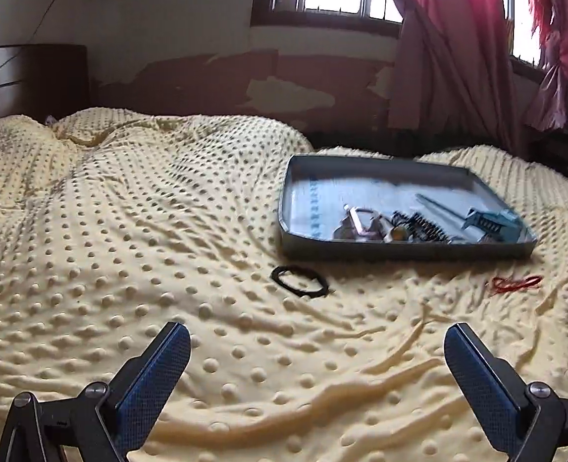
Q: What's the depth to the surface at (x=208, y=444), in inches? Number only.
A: 5.2
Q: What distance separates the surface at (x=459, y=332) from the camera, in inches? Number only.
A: 3.6
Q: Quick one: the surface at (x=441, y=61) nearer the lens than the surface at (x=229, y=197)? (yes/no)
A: No.
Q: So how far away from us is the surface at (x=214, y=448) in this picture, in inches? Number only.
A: 5.1
